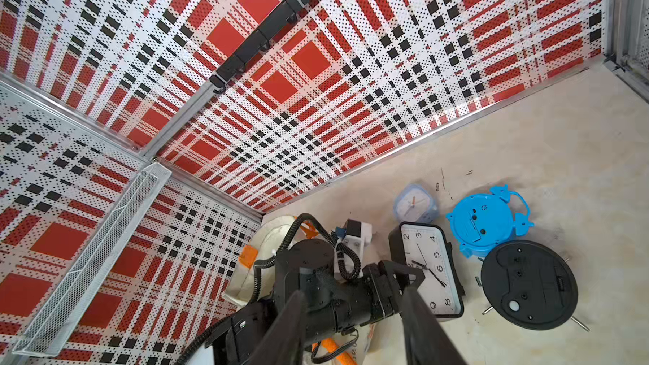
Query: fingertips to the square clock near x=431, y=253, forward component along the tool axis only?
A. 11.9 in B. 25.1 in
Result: A
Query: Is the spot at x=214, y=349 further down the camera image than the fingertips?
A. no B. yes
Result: B
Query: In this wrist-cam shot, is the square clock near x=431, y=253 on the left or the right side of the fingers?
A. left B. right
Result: B
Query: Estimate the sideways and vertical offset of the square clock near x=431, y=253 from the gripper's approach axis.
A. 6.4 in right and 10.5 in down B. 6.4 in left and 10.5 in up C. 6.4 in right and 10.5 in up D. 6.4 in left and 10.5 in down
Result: A
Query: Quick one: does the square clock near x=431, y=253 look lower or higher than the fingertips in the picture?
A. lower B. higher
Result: B
